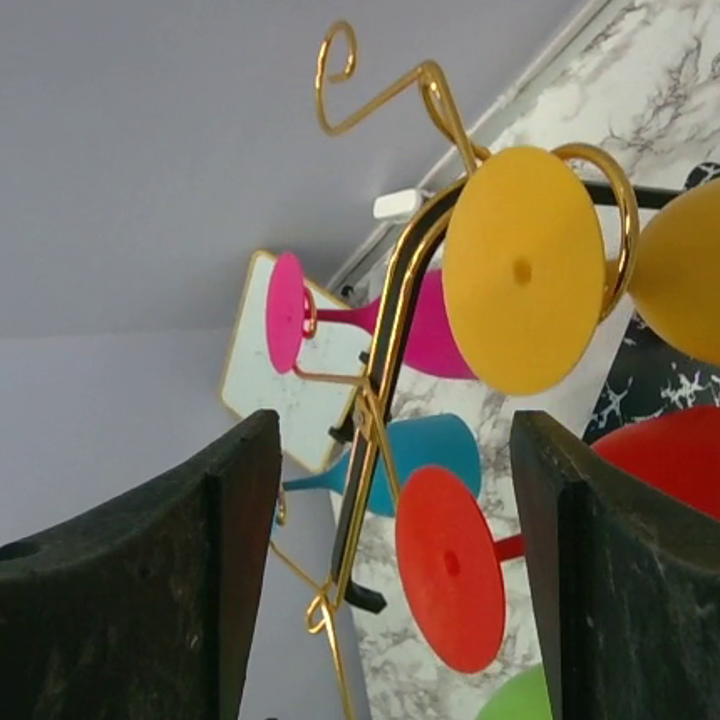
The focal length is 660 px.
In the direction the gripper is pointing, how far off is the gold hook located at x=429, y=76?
15.6cm

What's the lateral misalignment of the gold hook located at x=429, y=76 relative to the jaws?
Right 1.0cm

